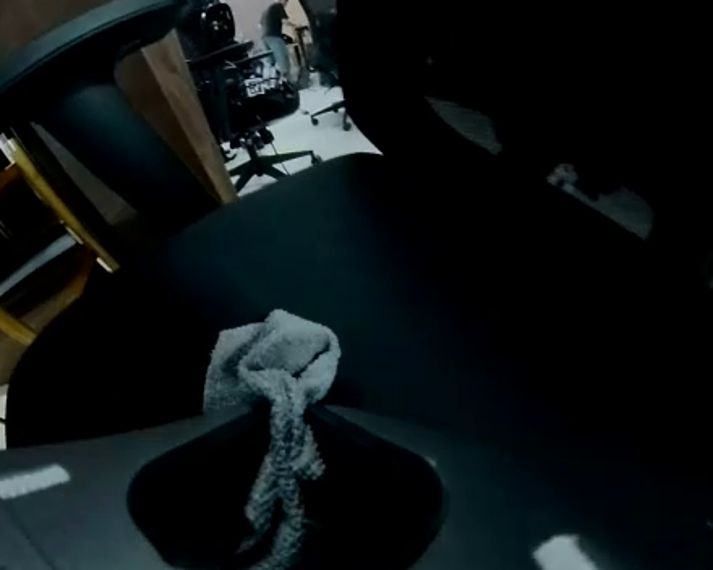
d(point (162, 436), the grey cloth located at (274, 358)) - 54 mm
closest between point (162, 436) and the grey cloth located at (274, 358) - point (162, 436)
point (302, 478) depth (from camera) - 84 mm
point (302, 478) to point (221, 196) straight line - 535 mm
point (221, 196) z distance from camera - 456 mm
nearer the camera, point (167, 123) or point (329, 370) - point (329, 370)
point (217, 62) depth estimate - 555 mm
